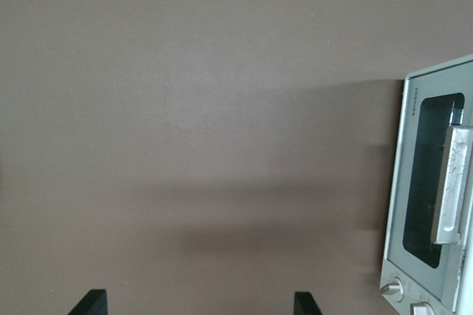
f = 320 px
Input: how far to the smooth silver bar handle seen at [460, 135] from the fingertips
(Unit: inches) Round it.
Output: about 13 inches
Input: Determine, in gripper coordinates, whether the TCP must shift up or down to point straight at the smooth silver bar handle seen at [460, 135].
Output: up
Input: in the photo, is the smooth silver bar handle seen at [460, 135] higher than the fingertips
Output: yes
